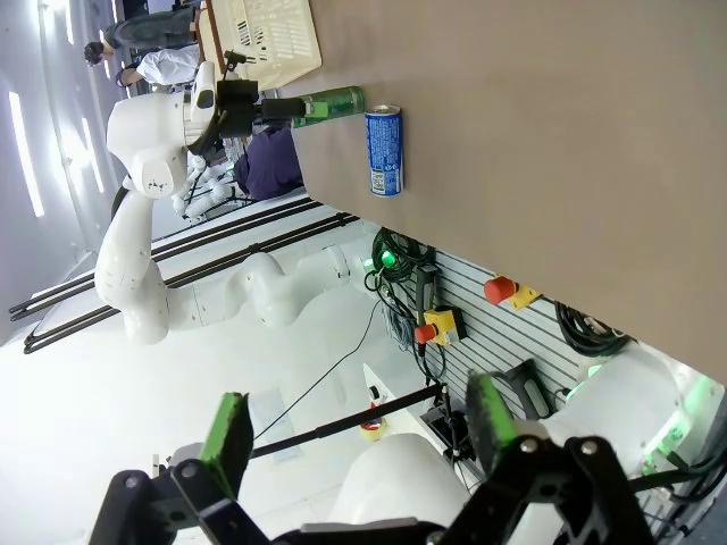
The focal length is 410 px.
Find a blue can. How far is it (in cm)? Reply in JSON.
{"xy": [384, 141], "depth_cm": 56.9}
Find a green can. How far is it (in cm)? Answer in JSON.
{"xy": [334, 102], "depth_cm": 63.3}
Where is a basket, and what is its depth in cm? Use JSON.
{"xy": [270, 31], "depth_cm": 68.9}
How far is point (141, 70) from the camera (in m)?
2.841
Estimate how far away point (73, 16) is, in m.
3.549
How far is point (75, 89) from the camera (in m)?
3.714
